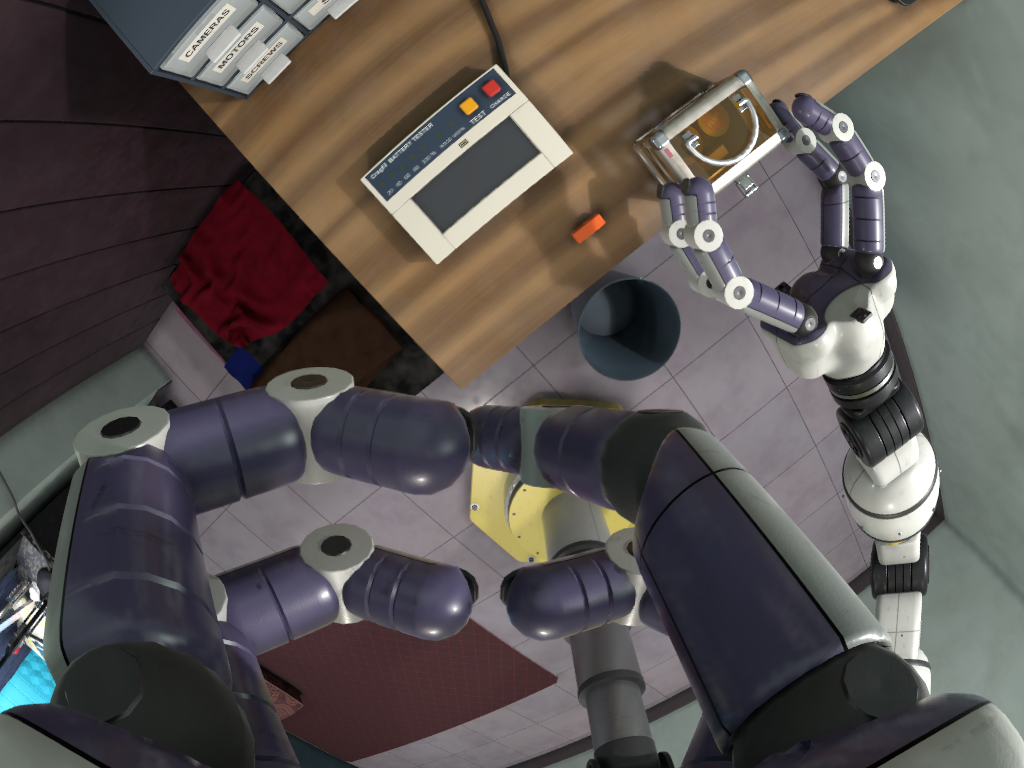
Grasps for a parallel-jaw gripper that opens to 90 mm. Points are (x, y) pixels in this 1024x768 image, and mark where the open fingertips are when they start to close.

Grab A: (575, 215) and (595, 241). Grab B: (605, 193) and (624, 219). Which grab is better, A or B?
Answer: A

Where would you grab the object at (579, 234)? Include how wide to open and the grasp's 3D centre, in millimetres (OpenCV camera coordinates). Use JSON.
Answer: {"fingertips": [[576, 213], [597, 240]], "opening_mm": 35, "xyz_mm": [74, -154, 474]}

